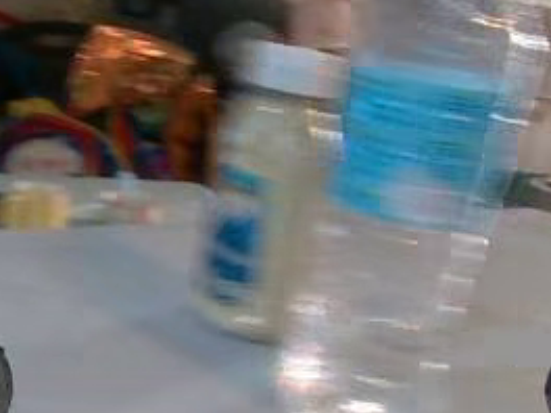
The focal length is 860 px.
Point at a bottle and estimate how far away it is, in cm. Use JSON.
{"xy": [280, 115], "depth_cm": 38.0}
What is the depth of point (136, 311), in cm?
42.5
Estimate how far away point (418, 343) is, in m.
0.325
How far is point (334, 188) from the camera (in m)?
0.317
